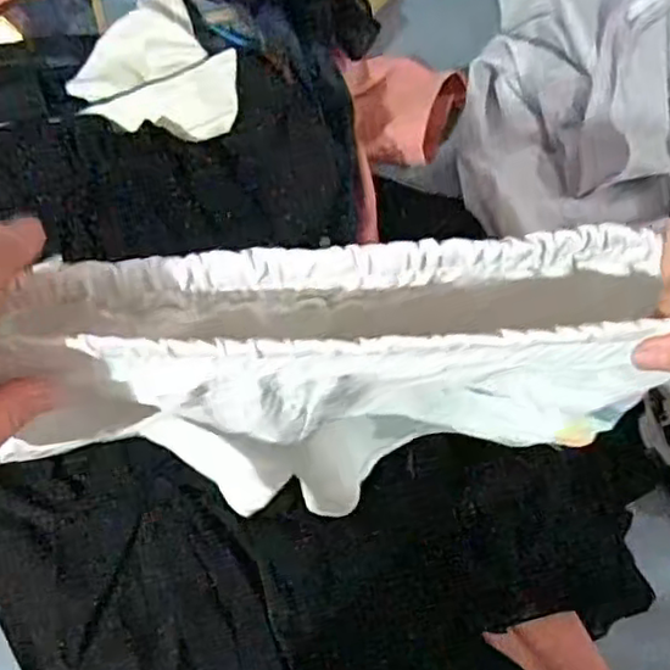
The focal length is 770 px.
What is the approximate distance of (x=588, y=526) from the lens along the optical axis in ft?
2.209

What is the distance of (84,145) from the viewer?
2.479 feet

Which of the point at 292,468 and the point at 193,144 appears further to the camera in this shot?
the point at 193,144

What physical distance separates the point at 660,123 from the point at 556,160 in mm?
108

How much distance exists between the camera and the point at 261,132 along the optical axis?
756 millimetres

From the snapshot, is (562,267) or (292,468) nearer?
(562,267)

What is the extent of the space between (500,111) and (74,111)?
0.427 m

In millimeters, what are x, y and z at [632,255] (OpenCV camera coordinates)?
(148, -37, 400)

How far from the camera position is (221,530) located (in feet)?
2.101

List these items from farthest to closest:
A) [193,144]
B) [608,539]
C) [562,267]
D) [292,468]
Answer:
[193,144] > [608,539] > [292,468] > [562,267]

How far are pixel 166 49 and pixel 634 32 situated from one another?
1.605 feet

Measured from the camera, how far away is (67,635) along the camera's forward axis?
0.623 m

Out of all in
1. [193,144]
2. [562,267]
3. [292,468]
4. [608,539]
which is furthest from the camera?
[193,144]

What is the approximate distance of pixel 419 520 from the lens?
63.6 centimetres

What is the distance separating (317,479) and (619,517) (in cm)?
28.7

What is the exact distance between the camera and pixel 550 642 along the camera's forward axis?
0.638m

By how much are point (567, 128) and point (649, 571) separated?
1.463 feet

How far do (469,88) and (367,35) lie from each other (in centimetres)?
13.1

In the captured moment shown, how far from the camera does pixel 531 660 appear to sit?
62.8cm

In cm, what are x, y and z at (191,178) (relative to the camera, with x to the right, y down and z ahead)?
(-13.9, -14.5, 76.0)

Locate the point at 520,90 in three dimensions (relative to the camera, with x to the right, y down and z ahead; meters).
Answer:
(0.189, -0.244, 0.846)

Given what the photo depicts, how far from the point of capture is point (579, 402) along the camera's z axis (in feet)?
1.629

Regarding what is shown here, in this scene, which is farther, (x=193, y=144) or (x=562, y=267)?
(x=193, y=144)
